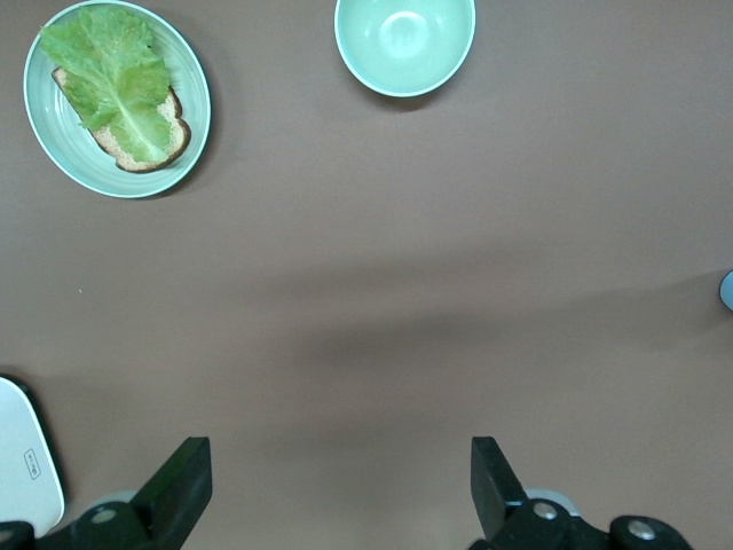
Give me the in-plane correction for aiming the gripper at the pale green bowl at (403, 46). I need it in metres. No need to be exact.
0.05 to the right and 0.28 up
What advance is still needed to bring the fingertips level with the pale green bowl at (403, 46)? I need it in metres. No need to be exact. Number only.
0.33
